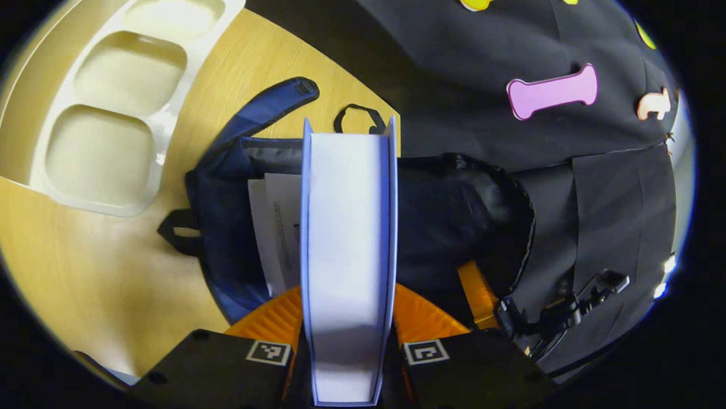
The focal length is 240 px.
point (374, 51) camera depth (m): 0.410
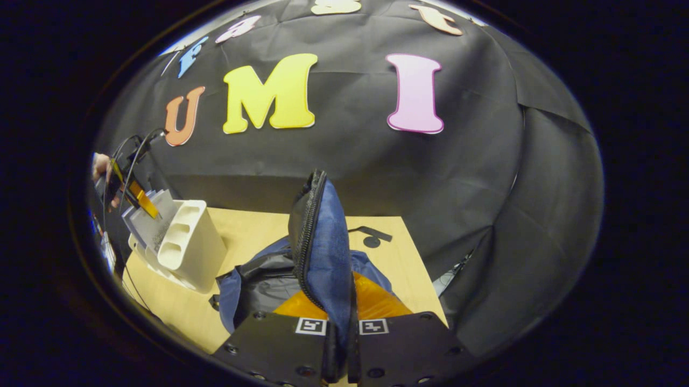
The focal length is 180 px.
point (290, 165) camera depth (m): 0.576
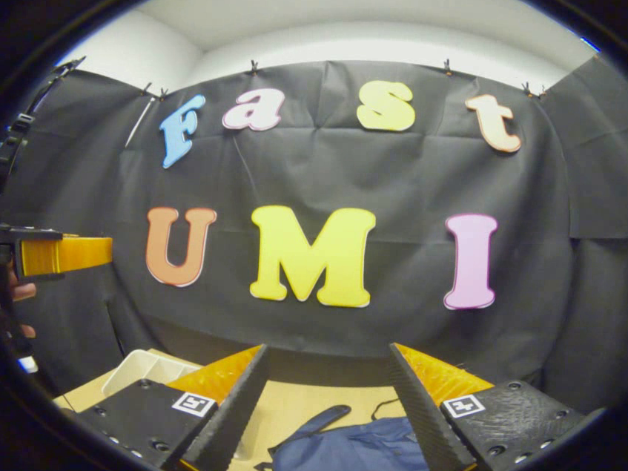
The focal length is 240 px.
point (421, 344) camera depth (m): 0.625
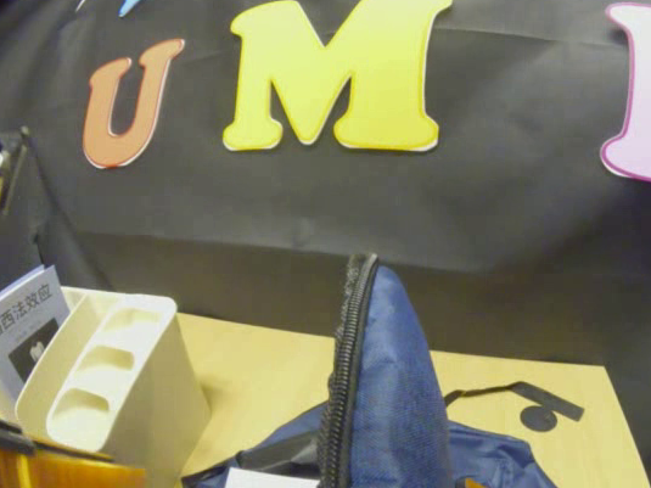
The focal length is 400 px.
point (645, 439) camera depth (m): 0.530
